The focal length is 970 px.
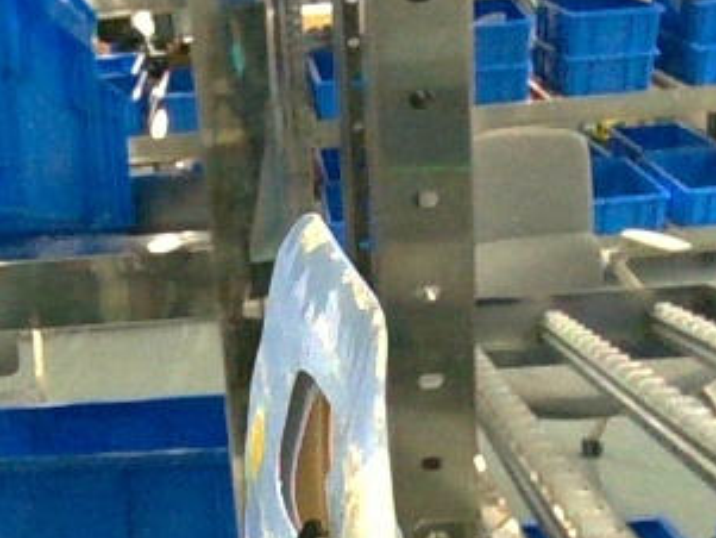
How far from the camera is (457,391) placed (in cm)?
53.0

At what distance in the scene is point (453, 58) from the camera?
0.485 m

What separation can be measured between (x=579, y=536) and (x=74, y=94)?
443 mm

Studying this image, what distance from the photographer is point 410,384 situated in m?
0.526

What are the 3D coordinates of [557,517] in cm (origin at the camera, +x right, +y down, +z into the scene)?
(13.5, 17.0, 66.3)

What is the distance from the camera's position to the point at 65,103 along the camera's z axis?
0.624m

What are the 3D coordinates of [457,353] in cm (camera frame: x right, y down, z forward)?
(5.3, 4.6, 52.5)

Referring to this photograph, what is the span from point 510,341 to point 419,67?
837mm

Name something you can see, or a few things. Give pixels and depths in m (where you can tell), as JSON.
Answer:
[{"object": "perforated steel post", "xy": [422, 224], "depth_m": 0.505}, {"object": "flower gift bag", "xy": [327, 372]}]

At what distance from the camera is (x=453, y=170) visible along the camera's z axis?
19.65 inches

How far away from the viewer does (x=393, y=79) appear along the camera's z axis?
485 mm

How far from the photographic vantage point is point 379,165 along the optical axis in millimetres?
496

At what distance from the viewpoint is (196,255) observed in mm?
474

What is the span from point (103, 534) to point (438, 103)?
0.660 metres
